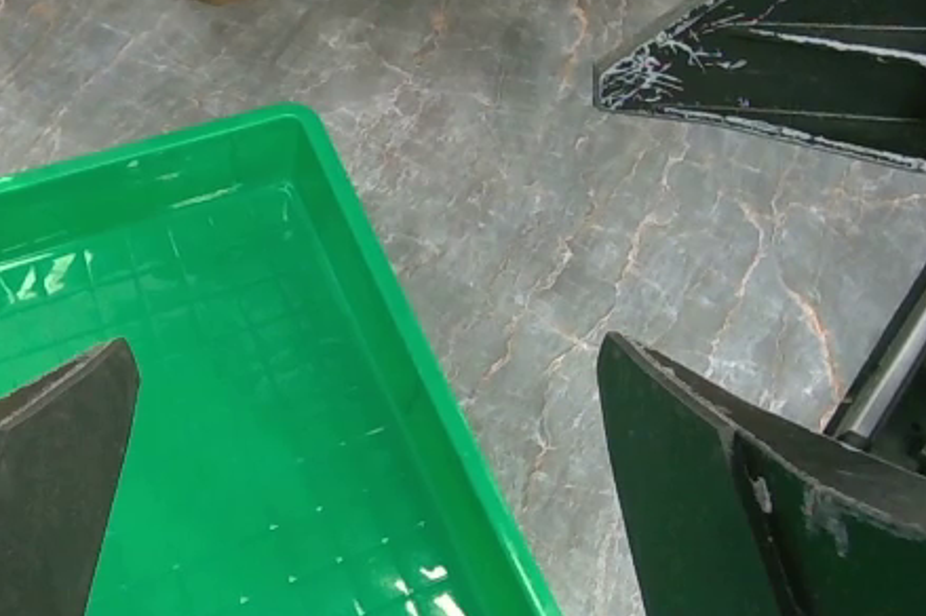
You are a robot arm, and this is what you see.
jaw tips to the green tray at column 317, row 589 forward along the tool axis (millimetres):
52
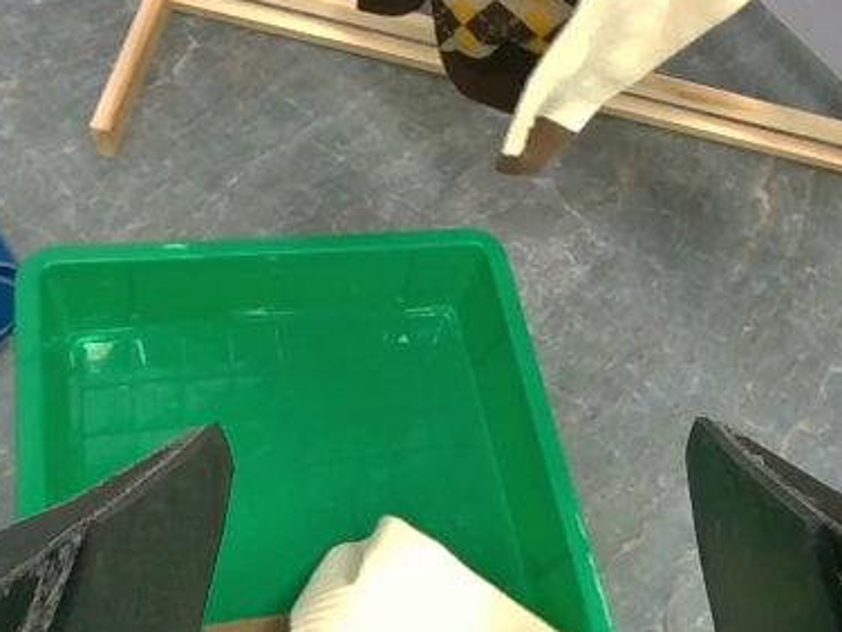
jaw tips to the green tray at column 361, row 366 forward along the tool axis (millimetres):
223
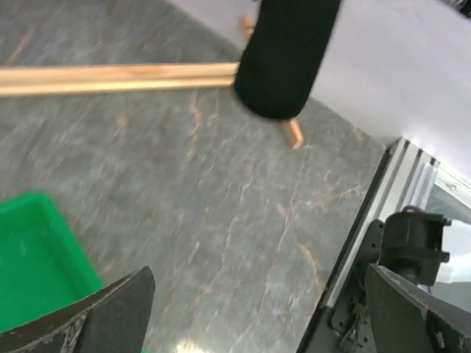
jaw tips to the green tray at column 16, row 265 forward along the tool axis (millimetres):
157
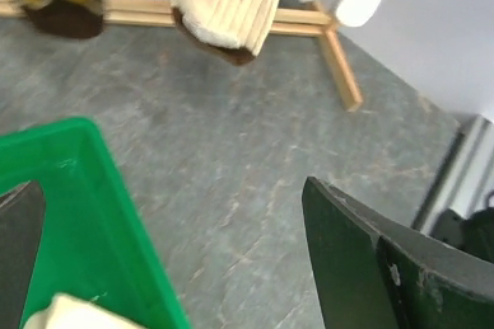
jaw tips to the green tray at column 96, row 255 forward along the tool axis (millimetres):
131
